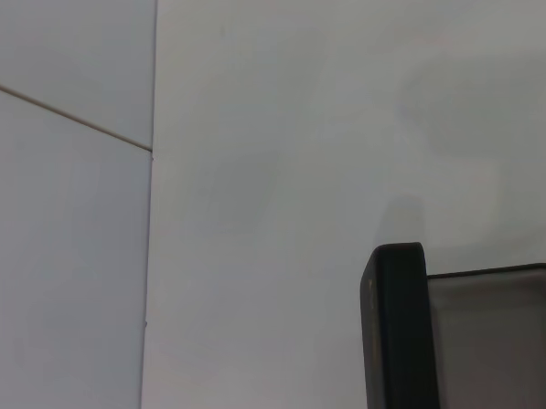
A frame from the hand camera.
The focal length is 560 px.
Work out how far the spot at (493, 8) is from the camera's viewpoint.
The depth of the spot at (493, 8) is 31.1 cm.
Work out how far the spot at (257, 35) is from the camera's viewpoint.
The depth of the spot at (257, 35) is 42.2 cm.
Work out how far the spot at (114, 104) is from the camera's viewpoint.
The depth of the spot at (114, 104) is 41.7 cm.
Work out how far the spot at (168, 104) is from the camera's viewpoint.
The depth of the spot at (168, 104) is 46.3 cm.
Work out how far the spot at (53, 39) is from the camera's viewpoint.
The depth of the spot at (53, 39) is 38.7 cm.
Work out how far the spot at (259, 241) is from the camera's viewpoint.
The depth of the spot at (259, 241) is 37.6 cm.
